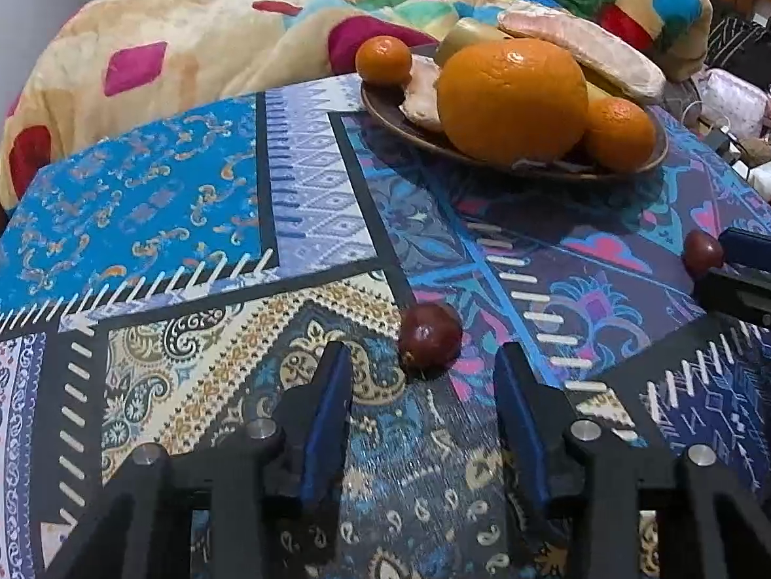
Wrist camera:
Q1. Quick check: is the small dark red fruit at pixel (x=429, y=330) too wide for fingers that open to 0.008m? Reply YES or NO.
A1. YES

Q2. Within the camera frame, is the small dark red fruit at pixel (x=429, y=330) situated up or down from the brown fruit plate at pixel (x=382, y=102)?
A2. Down

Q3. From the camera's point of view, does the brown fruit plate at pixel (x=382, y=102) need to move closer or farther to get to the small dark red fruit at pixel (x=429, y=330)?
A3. Closer

